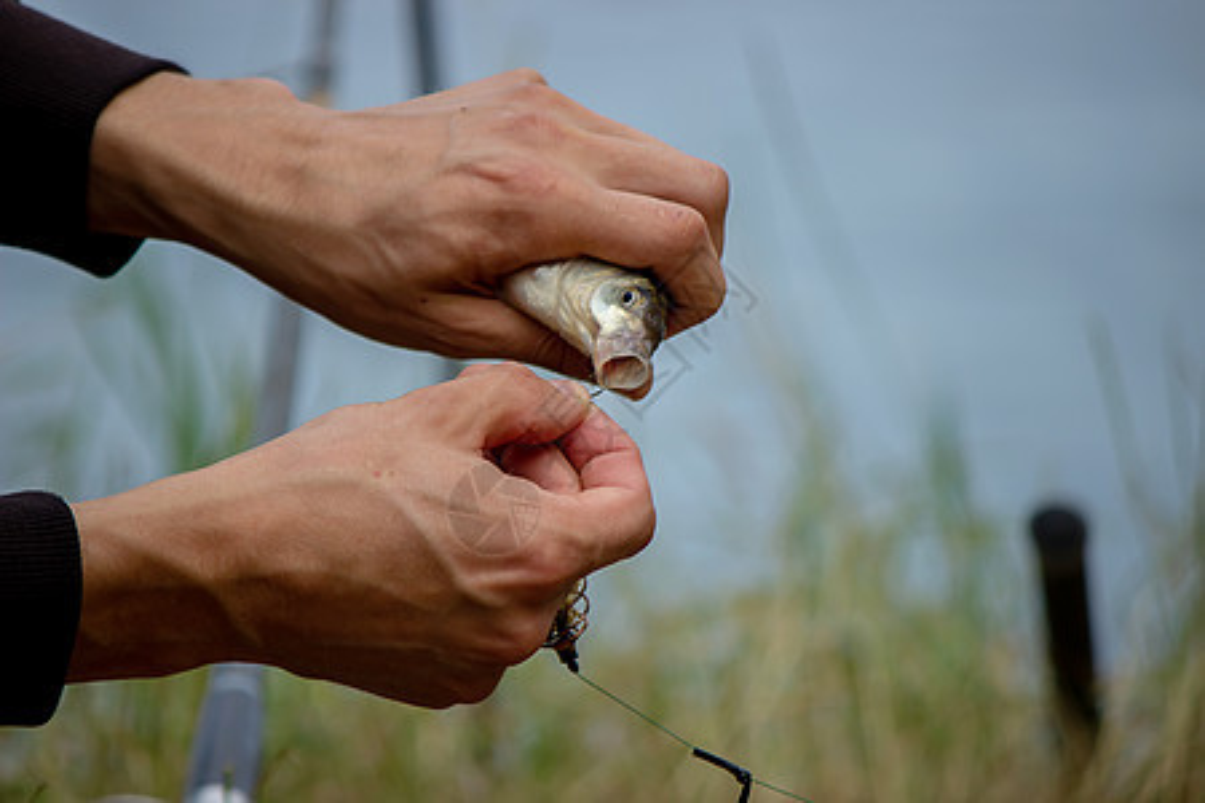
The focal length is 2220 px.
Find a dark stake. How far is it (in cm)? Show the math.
Pixel: (1067, 616)
Edges: (1056, 507), (1088, 748)
Apparent size = sqrt((1088 - 1056)^2 + (748 - 507)^2) = 243 px
Real size ≈ 13.0 cm
Depth = focal length * real size / apparent size = 2220 * 13.0 / 243 = 118.8 cm
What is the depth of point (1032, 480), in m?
1.402
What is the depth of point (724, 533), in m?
1.246
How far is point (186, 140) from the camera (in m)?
0.745
